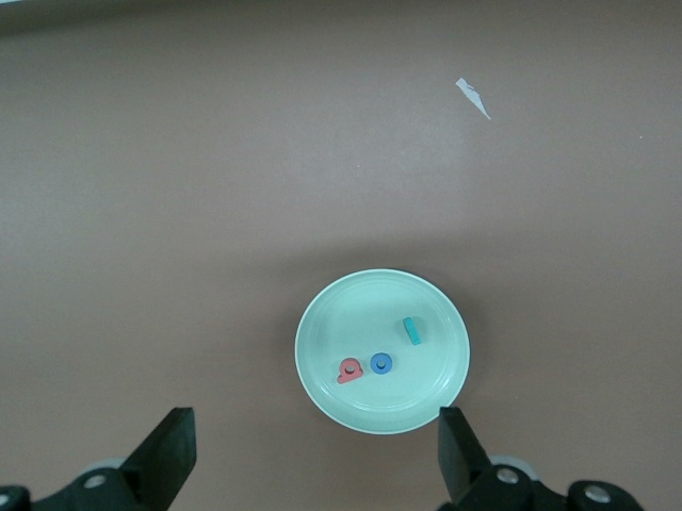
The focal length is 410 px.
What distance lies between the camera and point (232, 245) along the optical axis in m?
0.489

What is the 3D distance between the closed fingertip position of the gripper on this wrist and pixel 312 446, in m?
0.400

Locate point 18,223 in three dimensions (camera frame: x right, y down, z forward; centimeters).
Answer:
(-40.3, -4.6, 50.7)

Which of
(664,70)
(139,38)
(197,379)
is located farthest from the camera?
(197,379)

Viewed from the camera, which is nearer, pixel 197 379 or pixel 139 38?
pixel 139 38

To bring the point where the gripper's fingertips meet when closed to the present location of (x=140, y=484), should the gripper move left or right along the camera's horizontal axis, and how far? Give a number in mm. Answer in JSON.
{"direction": "left", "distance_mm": 46}

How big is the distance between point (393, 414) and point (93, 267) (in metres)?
0.411

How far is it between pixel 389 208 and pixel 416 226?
37 mm

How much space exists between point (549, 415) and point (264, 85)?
0.507 m

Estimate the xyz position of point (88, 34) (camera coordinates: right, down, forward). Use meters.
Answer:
(-0.290, -0.256, 0.465)

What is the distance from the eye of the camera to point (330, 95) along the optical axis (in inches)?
17.85

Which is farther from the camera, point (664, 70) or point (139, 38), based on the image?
point (139, 38)

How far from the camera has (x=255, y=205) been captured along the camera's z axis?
480 mm

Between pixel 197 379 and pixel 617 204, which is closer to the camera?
pixel 617 204

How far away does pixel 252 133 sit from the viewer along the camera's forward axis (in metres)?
0.467

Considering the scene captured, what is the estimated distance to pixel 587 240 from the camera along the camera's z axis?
455mm

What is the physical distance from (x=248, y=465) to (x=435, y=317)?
0.311m

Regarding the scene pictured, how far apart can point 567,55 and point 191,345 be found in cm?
53.9

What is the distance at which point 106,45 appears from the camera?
0.465 metres

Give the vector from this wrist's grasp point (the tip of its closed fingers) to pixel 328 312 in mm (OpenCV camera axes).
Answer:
(-8, -1, 320)

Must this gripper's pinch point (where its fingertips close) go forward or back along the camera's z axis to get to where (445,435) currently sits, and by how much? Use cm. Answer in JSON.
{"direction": "back", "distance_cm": 2.7}

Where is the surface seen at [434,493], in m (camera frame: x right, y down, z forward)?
(0.114, 0.296, 0.519)

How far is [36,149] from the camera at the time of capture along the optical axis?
0.490 meters

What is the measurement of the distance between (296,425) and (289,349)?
3.96 inches

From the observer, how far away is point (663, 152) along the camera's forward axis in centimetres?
43.5

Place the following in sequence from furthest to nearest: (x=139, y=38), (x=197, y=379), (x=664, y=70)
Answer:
1. (x=197, y=379)
2. (x=139, y=38)
3. (x=664, y=70)

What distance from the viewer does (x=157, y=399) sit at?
1.738ft
